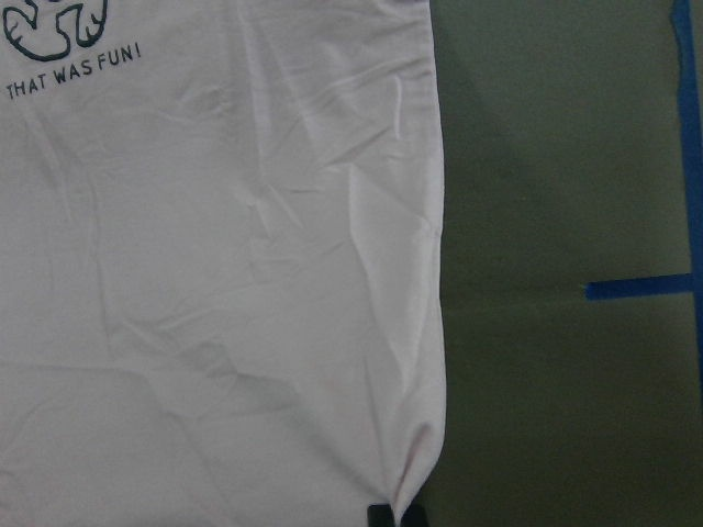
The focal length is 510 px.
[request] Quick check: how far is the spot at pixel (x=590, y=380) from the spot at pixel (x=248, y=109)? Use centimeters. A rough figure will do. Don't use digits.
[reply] Twenty-five centimetres.
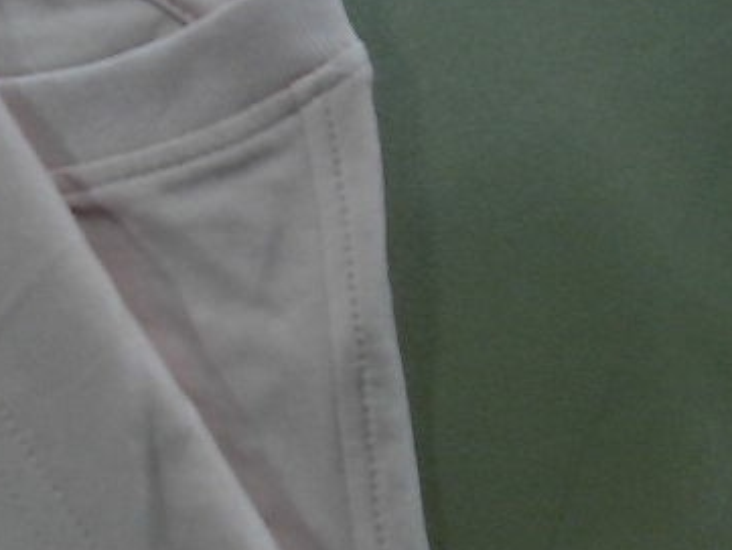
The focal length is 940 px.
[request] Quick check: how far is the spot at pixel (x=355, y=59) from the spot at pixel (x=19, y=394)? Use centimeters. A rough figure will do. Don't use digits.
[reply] Eight centimetres.
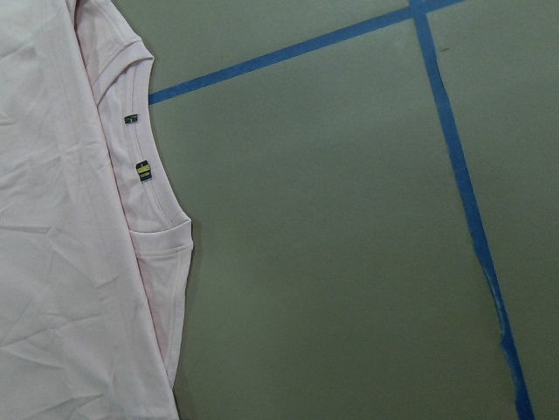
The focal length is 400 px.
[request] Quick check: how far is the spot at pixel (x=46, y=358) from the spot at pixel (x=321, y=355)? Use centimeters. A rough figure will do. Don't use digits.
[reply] Twenty-five centimetres.
